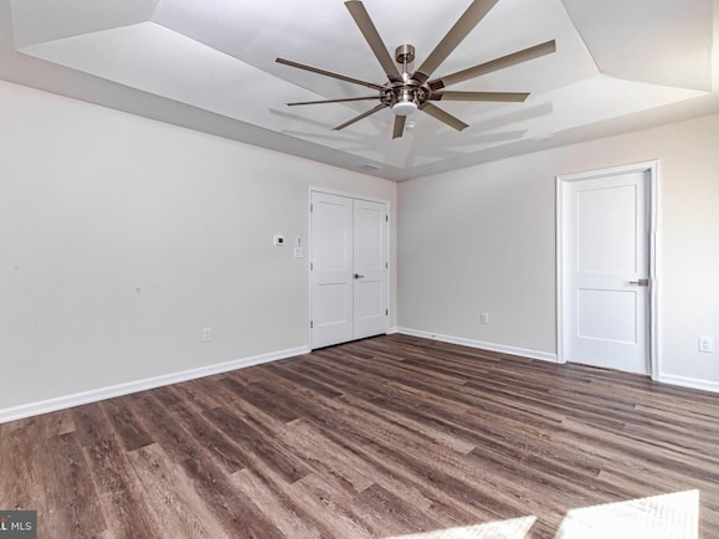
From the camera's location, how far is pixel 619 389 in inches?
124

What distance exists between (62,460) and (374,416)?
6.49 ft

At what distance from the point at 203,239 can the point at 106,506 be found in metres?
2.38

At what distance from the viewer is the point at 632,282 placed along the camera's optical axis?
142 inches

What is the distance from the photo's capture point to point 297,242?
13.9 feet

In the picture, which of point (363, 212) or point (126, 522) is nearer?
point (126, 522)

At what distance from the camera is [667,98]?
9.49 ft

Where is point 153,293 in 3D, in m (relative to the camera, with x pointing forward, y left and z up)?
(3.11, 1.95, -0.23)

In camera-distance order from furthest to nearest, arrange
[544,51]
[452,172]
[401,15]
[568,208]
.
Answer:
[452,172] > [568,208] > [401,15] > [544,51]

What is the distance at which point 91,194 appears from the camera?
2.76 m

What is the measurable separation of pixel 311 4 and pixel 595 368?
14.1 ft

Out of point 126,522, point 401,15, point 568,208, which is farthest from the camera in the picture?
point 568,208

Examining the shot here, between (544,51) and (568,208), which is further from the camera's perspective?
(568,208)

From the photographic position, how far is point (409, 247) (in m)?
5.40

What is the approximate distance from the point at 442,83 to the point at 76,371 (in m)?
3.52

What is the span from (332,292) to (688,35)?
3911mm

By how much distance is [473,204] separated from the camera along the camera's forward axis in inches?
182

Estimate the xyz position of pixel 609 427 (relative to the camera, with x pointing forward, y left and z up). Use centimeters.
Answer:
(243, -173, -110)

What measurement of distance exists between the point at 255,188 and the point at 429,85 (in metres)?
2.34

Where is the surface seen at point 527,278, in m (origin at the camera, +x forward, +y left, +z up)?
(4.20, -2.03, -0.11)

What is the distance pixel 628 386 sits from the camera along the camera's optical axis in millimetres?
3223

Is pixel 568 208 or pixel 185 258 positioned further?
pixel 568 208

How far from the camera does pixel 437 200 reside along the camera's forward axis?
5.03m
